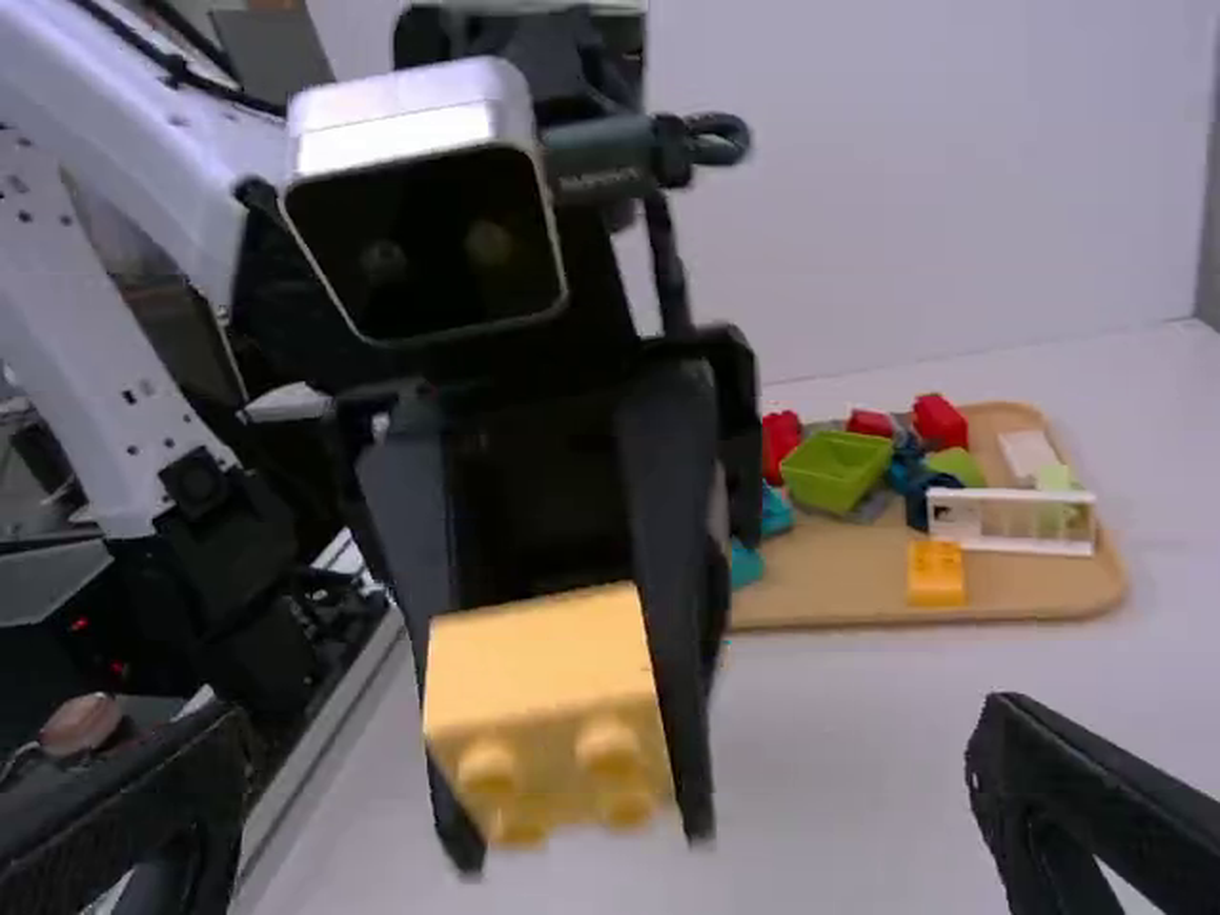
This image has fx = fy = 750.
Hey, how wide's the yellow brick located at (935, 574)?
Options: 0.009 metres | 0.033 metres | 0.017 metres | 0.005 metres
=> 0.033 metres
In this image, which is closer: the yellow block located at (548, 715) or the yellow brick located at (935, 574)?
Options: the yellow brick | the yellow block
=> the yellow block
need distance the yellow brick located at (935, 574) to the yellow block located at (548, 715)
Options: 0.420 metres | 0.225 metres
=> 0.420 metres
